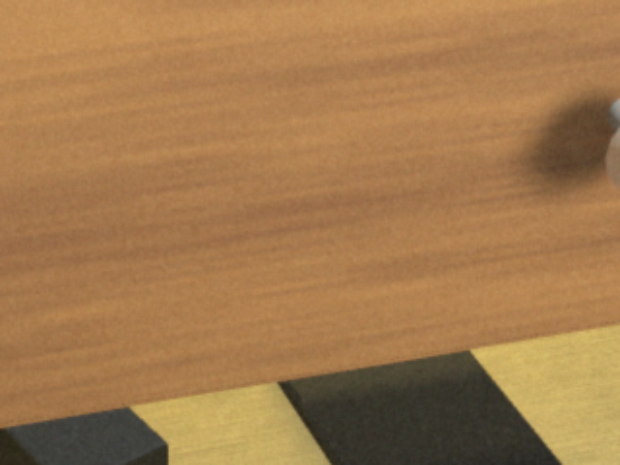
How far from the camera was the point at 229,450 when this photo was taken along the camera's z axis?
28.02 inches

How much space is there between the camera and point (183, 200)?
0.469 metres

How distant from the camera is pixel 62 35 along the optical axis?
43.5 centimetres

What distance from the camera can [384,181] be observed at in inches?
19.04

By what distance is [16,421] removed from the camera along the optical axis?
19.42 inches
